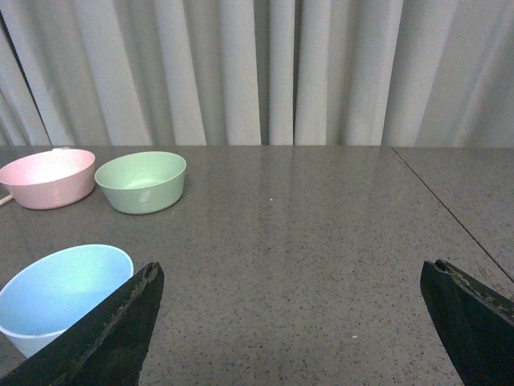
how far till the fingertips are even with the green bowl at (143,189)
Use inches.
Approx. 10.2 in.
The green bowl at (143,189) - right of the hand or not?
No.
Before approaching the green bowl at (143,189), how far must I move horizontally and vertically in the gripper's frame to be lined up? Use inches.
5.7 in to the left, 4.5 in down.
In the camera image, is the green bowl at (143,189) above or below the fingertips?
Above.
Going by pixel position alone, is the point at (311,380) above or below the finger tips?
Below.
